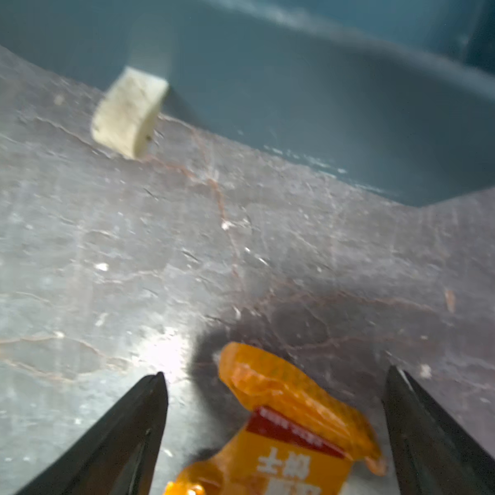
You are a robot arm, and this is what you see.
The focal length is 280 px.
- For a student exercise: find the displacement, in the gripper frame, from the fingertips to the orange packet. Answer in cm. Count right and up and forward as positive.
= (+0.9, -0.8, -0.9)
